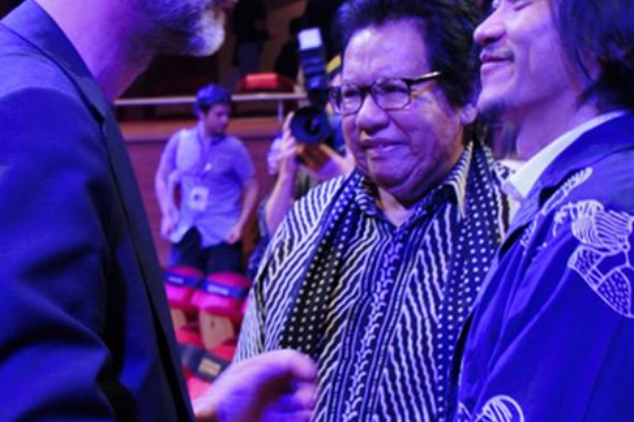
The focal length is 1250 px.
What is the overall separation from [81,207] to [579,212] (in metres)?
0.47

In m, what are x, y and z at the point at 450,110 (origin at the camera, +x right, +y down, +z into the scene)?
(0.21, -0.16, 1.95)

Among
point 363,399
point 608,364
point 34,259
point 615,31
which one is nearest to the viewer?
point 34,259

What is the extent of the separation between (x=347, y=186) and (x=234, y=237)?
530cm

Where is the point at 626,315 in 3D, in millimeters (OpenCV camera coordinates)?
(262, 89, 1084)

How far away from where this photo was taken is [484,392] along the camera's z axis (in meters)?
1.14

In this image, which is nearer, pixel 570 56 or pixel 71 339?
pixel 71 339

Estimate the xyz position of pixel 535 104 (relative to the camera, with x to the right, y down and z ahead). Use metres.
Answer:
(0.23, -0.12, 1.36)

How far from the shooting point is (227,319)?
5433mm

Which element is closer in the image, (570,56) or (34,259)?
(34,259)

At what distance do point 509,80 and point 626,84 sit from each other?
0.14m

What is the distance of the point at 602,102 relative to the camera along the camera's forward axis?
51.4 inches

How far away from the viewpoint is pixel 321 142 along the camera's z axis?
15.1 feet

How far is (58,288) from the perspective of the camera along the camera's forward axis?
88cm

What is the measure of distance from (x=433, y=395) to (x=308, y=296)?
0.31m

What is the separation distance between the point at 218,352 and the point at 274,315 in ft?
7.54

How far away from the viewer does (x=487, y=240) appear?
172 centimetres

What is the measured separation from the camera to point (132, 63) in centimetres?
114

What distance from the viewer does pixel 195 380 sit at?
12.0 ft

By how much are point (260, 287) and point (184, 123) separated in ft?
27.4

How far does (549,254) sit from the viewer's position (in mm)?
1129

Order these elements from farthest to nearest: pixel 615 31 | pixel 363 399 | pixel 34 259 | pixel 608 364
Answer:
pixel 363 399
pixel 615 31
pixel 608 364
pixel 34 259

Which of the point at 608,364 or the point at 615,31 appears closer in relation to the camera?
the point at 608,364
